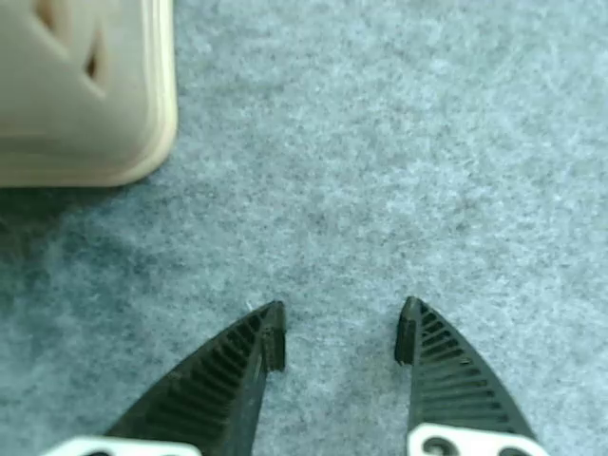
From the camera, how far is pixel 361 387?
13.8cm

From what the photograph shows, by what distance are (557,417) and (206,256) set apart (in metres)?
0.126

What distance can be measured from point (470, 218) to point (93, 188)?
12.2cm

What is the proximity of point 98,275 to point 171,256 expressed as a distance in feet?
0.076

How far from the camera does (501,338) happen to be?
0.141 m

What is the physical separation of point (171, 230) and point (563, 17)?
5.94 inches

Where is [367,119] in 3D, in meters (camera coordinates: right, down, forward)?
(0.016, -0.036, 0.143)

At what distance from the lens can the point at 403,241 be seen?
14.1 cm

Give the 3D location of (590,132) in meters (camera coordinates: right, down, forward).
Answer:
(0.093, -0.033, 0.146)

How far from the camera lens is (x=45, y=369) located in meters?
0.134

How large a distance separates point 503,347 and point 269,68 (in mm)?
120

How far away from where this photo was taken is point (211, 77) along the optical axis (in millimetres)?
142

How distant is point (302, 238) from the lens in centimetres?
14.0

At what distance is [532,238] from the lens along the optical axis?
0.470ft

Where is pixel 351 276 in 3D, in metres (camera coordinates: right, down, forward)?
(0.011, 0.016, 0.140)

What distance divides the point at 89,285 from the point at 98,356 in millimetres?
23

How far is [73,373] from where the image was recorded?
135mm

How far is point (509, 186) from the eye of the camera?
0.144 m
